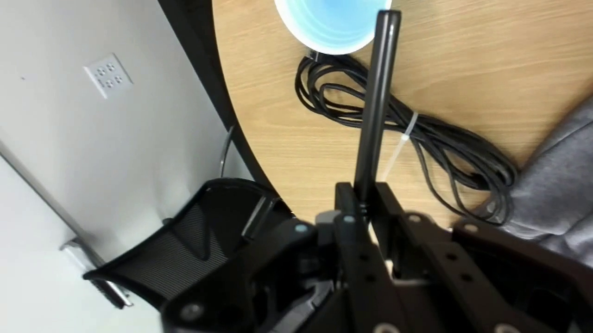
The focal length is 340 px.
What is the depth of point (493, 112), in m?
0.357
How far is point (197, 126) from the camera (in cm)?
160.0
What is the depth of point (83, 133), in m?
1.200
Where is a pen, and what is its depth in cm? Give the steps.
Pixel: (377, 93)
Endpoints: (363, 109), (386, 112)
Size in the image = √((386 - 363)² + (112 - 109)²) = 23 px
Real size ≈ 1.0 cm
Distance = focal length · real size / size in the image = 340 · 1.0 / 23 = 14.8 cm
